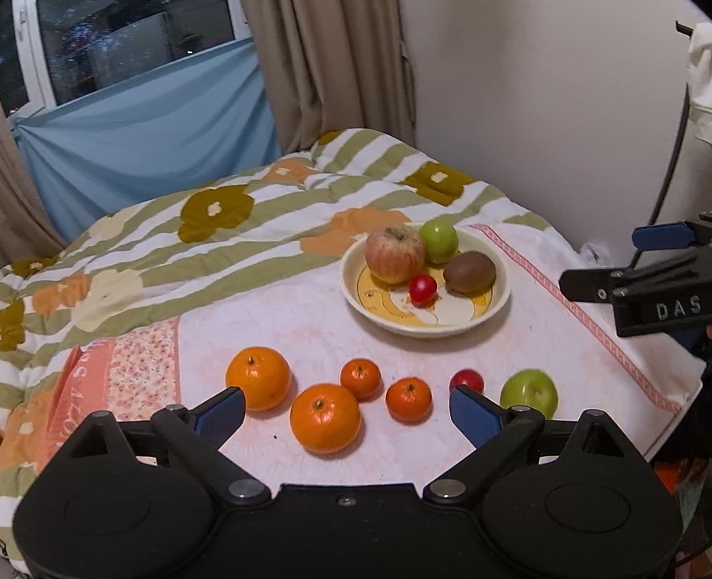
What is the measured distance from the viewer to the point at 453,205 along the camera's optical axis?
888mm

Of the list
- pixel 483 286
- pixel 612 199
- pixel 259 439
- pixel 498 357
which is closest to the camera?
pixel 259 439

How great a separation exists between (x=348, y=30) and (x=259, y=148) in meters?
0.680

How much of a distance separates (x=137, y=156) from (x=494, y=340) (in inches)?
60.52

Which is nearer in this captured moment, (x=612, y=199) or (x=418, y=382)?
(x=418, y=382)

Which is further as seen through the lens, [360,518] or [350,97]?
[350,97]

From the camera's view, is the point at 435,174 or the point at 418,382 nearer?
the point at 418,382

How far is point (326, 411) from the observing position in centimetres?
25.1

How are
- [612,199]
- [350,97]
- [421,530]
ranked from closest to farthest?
[421,530]
[612,199]
[350,97]

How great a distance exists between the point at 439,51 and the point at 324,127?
22.35 inches

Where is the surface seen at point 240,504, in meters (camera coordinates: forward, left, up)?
(0.053, 0.022, -0.041)

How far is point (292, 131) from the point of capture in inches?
50.99

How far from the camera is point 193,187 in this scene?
1388 millimetres

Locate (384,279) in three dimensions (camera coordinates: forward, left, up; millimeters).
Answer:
(387, -32, 12)

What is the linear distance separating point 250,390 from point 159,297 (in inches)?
24.33

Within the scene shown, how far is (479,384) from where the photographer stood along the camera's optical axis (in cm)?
27.6

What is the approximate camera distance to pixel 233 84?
4.031 feet

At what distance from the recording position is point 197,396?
31.4 centimetres

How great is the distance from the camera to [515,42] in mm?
773

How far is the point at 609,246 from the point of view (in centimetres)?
79.8

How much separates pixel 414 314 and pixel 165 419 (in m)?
0.308

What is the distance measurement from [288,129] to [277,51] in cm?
35.0

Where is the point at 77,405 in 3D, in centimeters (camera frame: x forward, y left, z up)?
(29.2, 33.8, -13.3)
